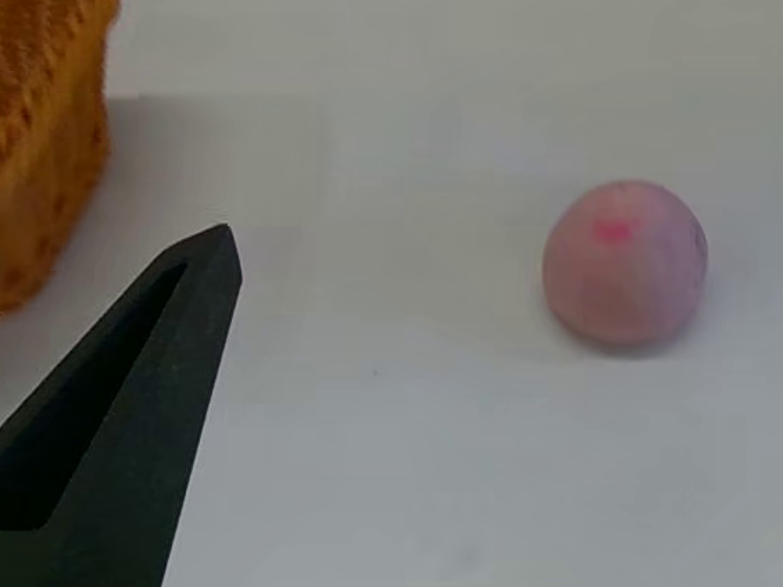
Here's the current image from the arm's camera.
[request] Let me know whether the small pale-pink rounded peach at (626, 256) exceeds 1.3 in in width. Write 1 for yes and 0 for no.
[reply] 1
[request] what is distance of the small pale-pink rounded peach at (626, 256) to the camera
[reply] 11.6 in
